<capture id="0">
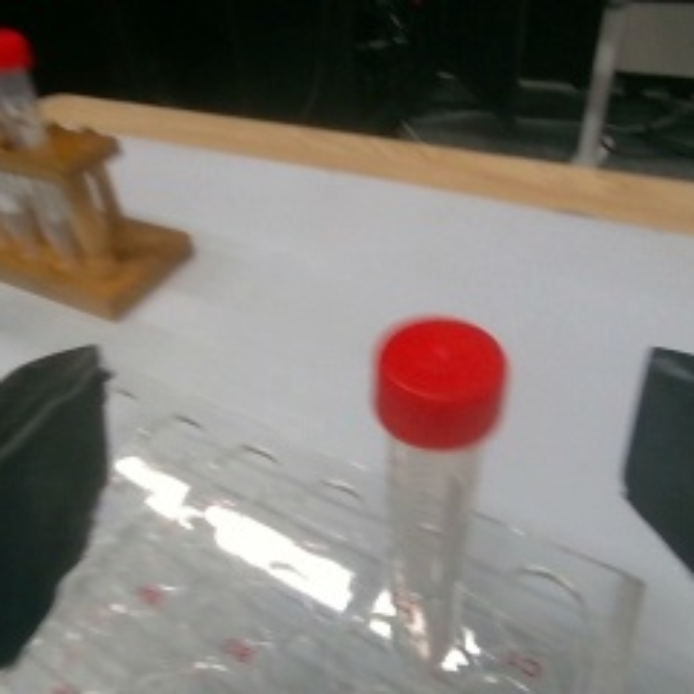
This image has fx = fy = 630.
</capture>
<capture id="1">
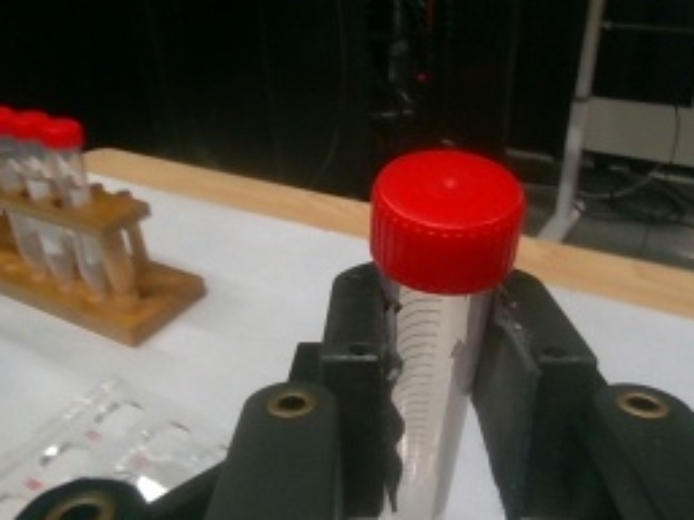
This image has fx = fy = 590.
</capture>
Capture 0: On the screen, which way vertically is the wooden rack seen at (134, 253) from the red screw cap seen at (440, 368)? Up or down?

up

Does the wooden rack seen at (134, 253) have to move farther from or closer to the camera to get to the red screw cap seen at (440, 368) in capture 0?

closer

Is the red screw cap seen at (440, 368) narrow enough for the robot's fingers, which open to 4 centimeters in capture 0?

Yes

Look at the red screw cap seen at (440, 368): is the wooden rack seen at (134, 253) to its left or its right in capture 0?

left

